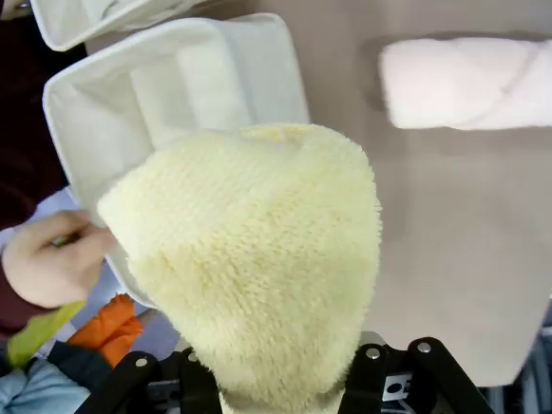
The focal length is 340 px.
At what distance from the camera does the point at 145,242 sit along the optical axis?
9.3cm

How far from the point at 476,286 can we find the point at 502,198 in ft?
0.414

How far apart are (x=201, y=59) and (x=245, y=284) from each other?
1.074ft

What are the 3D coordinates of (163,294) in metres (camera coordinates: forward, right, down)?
(0.093, -0.032, 0.025)

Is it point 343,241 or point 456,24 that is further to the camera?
point 456,24

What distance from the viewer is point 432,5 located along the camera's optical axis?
10.11 inches

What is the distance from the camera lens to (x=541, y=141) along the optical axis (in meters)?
0.277

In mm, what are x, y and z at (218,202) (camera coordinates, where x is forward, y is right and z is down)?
(92, -16, -1)

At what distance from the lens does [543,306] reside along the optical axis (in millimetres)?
360

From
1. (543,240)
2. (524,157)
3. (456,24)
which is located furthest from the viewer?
(543,240)

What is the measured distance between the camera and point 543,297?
1.161ft

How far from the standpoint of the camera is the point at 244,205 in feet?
0.299

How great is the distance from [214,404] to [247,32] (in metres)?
0.236

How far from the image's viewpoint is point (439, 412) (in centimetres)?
8.1

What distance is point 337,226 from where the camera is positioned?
0.312ft

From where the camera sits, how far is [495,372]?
44.2cm

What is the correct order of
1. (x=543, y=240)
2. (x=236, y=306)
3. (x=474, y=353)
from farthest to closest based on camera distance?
(x=474, y=353) > (x=543, y=240) > (x=236, y=306)

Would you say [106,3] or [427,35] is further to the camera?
[106,3]

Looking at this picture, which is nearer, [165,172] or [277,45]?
[165,172]

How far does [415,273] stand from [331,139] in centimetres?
35.5

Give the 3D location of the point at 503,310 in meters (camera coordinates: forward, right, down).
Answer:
(0.385, 0.311, 0.138)

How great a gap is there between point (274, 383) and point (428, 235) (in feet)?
1.090

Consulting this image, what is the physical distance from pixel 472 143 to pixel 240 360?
320mm
